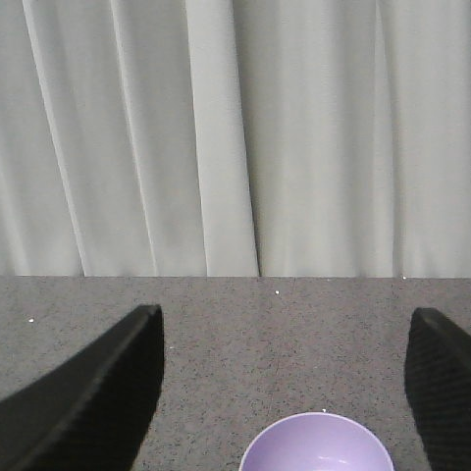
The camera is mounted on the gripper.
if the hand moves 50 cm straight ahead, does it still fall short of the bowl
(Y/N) N
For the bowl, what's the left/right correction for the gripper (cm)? right 2.3 cm
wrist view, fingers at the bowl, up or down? down
